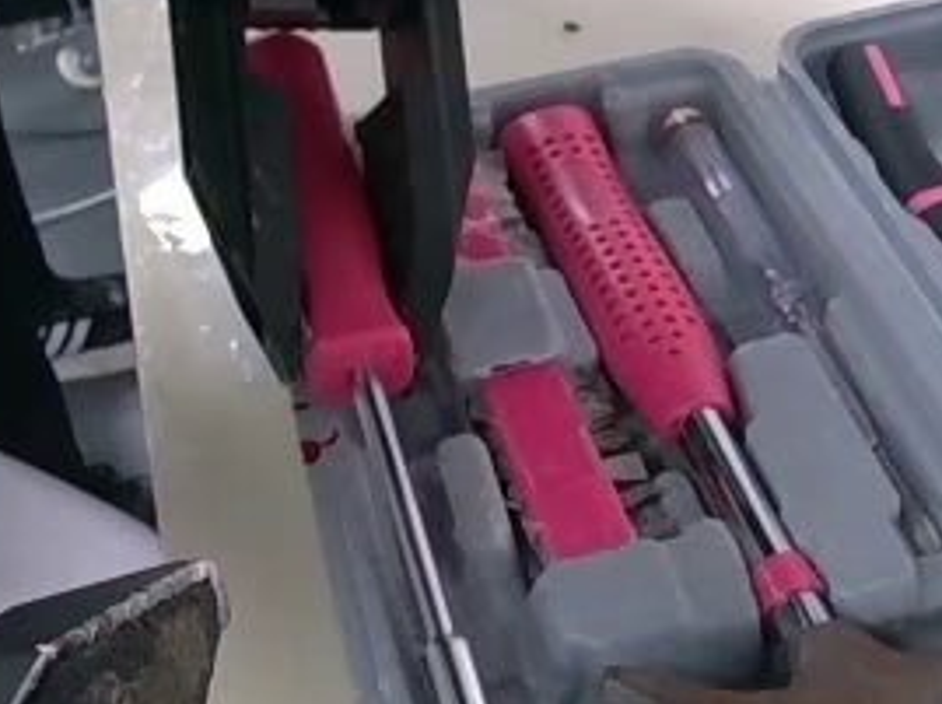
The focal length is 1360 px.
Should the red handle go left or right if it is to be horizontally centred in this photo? Left.
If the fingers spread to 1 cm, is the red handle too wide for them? Yes.
